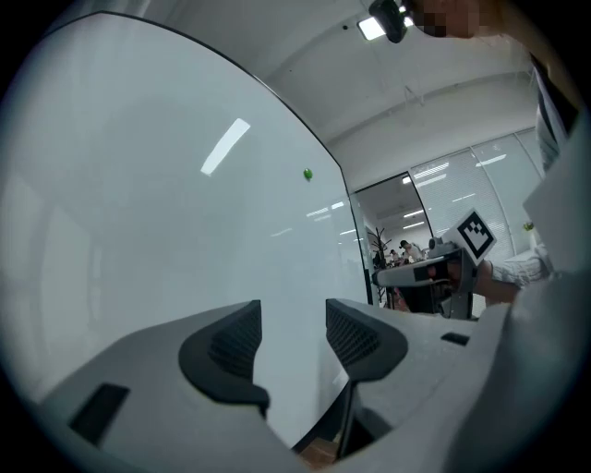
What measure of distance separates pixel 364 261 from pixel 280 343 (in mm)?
554

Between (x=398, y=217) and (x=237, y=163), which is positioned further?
(x=398, y=217)

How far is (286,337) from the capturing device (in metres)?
0.17

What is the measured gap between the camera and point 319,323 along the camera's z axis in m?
0.24

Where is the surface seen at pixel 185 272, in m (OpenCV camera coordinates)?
(-0.102, 0.035, 0.108)

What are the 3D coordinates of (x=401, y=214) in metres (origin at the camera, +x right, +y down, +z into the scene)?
(2.045, -0.374, 2.321)

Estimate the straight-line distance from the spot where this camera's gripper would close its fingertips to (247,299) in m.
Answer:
0.08

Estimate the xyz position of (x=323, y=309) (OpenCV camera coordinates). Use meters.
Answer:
(0.057, 0.156, 0.263)

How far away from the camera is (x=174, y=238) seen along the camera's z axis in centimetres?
10.6

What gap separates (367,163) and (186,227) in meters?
2.75

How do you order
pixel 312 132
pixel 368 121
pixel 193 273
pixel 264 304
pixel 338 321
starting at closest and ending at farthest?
pixel 338 321, pixel 193 273, pixel 264 304, pixel 312 132, pixel 368 121

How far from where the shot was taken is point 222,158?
0.17 metres

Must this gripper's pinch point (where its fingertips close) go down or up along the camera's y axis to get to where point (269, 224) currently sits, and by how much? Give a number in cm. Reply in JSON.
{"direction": "up", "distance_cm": 6.9}

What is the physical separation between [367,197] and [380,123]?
1524 millimetres

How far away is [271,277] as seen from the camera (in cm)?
18.8

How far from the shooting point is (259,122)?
24.9 centimetres

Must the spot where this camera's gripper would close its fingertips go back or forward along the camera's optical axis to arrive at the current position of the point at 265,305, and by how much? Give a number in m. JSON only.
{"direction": "forward", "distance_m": 0.057}

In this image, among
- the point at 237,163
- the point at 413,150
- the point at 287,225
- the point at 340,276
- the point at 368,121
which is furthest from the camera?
the point at 368,121

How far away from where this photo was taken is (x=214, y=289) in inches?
4.92

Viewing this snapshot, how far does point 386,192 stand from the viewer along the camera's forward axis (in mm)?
2155

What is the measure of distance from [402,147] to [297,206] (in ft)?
8.97

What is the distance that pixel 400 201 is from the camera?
7.113 feet

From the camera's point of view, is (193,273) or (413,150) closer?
(193,273)

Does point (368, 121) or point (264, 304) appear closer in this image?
point (264, 304)

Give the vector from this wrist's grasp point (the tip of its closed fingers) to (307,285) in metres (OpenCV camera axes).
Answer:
(0.014, 0.041, 0.134)

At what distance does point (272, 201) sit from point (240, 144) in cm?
11.1

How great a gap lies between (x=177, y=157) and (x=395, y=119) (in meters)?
3.32
